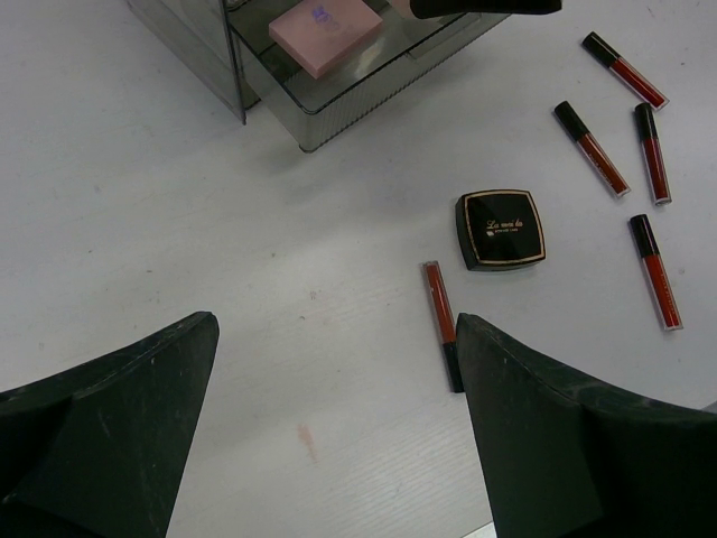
Checking: how far is the red-and-black tube at (x=443, y=319) from my camera right now?
345 millimeters
how far away is the black square compact at (x=503, y=230) from the camera in this shot
360 millimeters
Which of point (x=660, y=390) and point (x=677, y=26) is at the greater distance from the camera?
Point (x=677, y=26)
Work out how far point (x=68, y=354) is from the camera's viewpoint.
313 millimeters
How far is the red-and-black tube at (x=443, y=319) to point (x=220, y=145)?
235 millimeters
